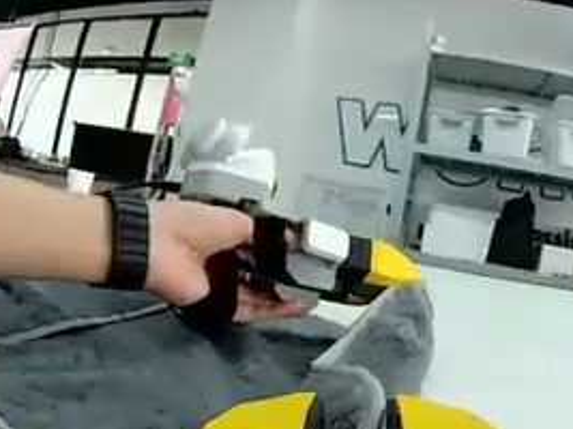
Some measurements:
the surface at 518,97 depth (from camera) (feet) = 8.4
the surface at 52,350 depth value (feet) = 0.8
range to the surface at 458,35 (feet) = 9.1
